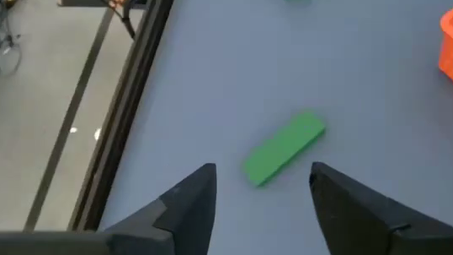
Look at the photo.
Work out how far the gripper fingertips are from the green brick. 117 mm
